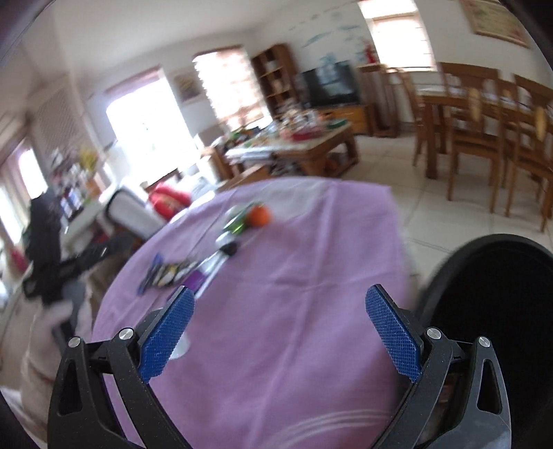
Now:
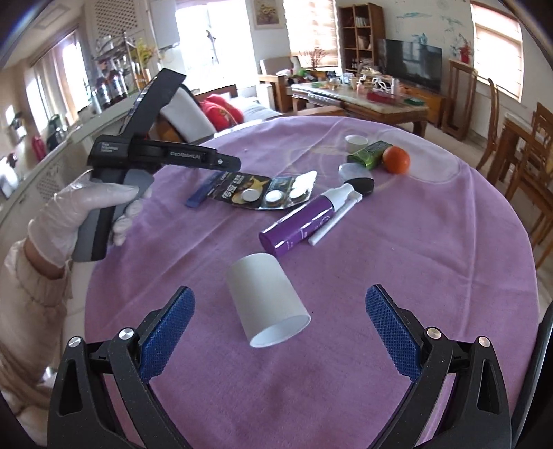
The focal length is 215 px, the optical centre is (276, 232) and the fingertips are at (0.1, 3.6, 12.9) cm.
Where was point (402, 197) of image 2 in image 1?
[263, 243]
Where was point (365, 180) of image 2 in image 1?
[229, 244]
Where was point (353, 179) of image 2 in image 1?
[222, 247]
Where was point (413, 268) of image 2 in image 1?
[257, 296]
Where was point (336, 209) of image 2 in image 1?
[207, 273]
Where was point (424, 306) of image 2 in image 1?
[260, 321]
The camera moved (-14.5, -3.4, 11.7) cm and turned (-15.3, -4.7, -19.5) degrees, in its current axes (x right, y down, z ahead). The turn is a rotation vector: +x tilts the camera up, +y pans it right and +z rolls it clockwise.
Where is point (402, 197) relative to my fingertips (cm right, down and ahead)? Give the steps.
In image 1: (263, 243)
Lens distortion: too large to triangulate
Depth: about 23.5 cm
Right of the camera: about 16.0 cm
Down from the camera: about -4.4 cm
From the fingertips = (right, down, depth) - fingertips = (16.0, -4.4, 23.5) - (0.1, 3.6, 12.9) = (15.9, -8.0, 10.6) cm
Would the fingertips close on that exact spot? no
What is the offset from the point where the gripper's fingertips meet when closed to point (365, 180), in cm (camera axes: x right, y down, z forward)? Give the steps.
In image 1: (229, 244)
Lens distortion: too large to triangulate
Depth: about 23.9 cm
Right of the camera: about 10.9 cm
Down from the camera: about -6.3 cm
From the fingertips = (right, down, depth) - fingertips = (10.9, -6.3, 23.9) - (0.1, 3.6, 12.9) = (10.8, -9.9, 11.0) cm
Would the fingertips close on that exact spot? no
